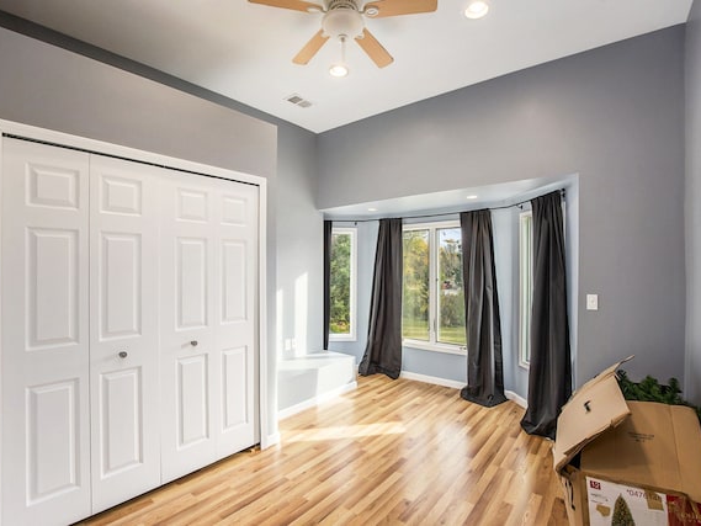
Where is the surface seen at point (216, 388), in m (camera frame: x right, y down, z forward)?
(-0.97, 0.91, 2.71)

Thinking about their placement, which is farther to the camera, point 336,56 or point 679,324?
point 336,56

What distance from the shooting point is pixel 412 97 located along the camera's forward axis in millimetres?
3622

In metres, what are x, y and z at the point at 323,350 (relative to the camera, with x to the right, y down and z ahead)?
(-0.34, 1.12, 4.79)

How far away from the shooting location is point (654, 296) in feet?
8.21

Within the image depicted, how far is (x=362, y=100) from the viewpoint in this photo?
12.1ft

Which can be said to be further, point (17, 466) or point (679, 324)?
point (679, 324)

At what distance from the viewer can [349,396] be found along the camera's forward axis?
4209mm

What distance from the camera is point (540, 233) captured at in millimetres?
3316

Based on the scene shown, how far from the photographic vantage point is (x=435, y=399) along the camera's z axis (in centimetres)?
405

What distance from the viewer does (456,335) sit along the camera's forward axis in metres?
4.53

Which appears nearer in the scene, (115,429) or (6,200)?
(6,200)

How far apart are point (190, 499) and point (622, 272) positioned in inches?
129

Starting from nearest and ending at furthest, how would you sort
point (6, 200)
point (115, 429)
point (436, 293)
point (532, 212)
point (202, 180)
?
point (6, 200)
point (115, 429)
point (202, 180)
point (532, 212)
point (436, 293)

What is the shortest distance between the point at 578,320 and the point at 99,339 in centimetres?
326

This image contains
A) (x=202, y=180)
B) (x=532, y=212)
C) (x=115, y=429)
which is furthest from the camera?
(x=532, y=212)

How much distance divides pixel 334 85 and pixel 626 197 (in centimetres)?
253

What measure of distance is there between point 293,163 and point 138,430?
3.07 metres

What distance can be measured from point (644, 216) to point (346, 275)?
11.4ft

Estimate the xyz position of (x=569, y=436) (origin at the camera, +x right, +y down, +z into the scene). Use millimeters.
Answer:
(1032, 816, 1728)

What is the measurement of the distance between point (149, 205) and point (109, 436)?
1.40 m

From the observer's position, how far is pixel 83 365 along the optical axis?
6.92 ft

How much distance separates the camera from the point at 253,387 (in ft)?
9.60
